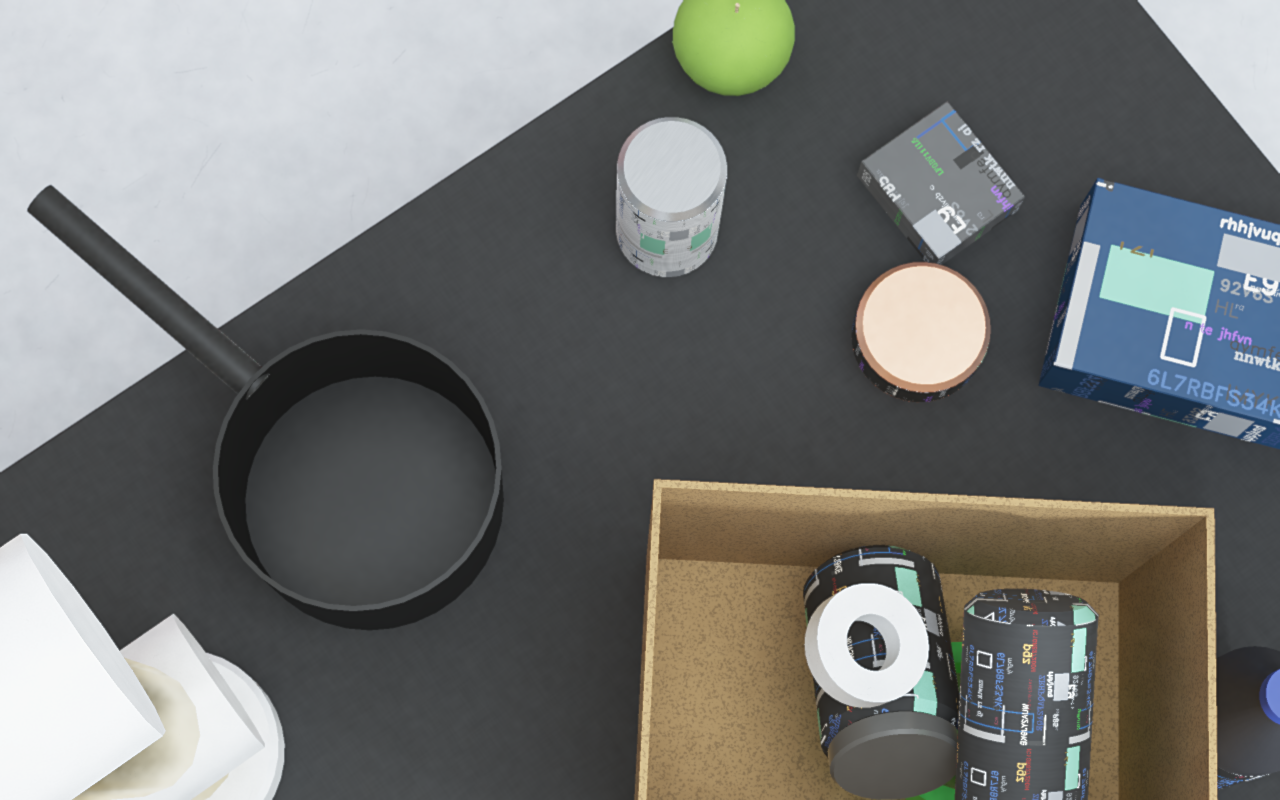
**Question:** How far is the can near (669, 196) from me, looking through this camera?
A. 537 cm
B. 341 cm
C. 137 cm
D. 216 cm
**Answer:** C

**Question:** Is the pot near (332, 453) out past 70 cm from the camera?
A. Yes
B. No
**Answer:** A

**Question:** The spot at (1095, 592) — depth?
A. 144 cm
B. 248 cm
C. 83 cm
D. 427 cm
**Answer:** A

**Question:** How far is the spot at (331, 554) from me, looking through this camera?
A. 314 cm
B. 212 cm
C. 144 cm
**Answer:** C

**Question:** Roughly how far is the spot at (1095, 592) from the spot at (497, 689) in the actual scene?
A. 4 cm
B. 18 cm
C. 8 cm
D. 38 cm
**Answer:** D

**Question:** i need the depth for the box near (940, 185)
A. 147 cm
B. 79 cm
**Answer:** A

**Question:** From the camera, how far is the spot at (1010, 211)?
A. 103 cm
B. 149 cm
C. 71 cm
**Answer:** B

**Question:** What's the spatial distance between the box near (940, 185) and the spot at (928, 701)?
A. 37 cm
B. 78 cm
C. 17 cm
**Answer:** A

